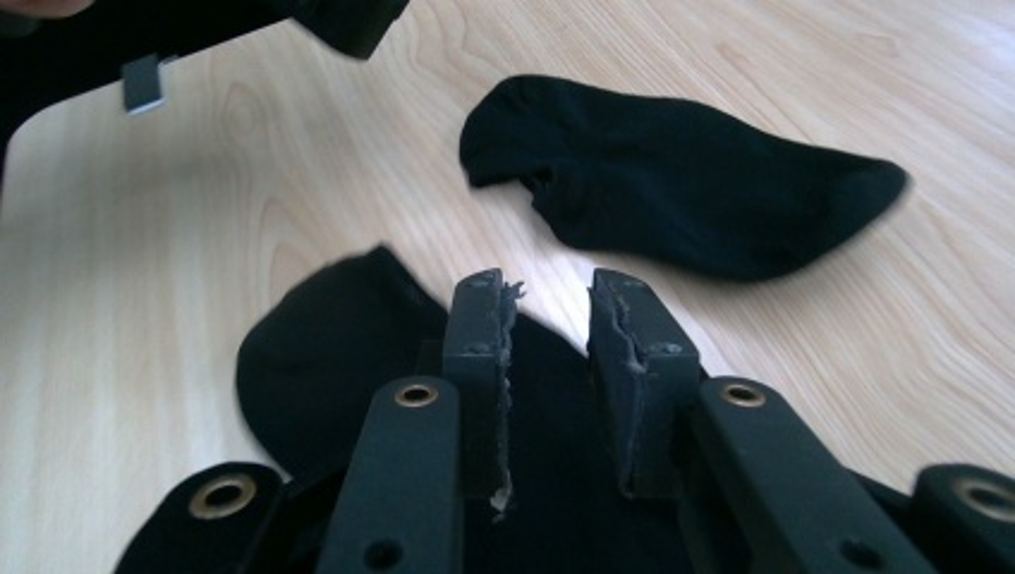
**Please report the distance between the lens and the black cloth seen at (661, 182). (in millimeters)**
197

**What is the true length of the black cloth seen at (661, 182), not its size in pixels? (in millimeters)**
158

